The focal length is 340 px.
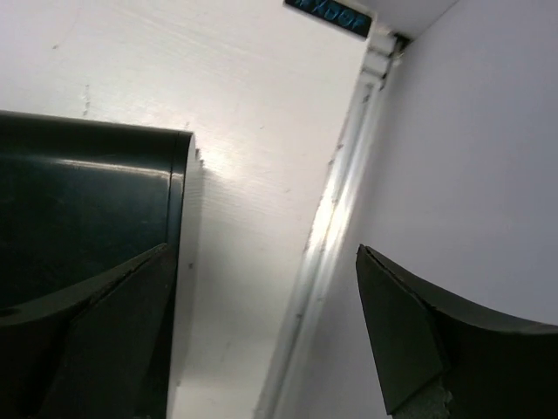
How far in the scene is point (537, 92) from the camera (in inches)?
8.64

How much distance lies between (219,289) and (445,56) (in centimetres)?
34.5

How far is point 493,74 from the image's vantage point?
0.875 feet

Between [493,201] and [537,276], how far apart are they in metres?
0.06

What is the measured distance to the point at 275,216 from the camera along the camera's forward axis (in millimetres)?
397

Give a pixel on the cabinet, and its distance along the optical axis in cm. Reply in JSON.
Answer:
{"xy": [78, 201], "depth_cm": 19.1}

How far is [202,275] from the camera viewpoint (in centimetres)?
38.3

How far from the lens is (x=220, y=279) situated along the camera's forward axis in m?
0.39

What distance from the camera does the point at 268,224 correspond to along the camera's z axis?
396mm

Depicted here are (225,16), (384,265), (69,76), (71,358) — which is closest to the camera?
(71,358)

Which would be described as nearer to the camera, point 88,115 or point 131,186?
point 131,186

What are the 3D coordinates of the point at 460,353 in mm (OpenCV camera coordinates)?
(36, 27, 66)

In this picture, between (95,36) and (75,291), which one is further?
(95,36)

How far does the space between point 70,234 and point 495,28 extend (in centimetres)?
35.2

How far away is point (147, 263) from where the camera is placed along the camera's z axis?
12.2 cm

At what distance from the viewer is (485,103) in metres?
0.27

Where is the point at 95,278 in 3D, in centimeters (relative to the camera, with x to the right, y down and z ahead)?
(-5.6, 1.9, 10.3)

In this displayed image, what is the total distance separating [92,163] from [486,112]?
0.915ft
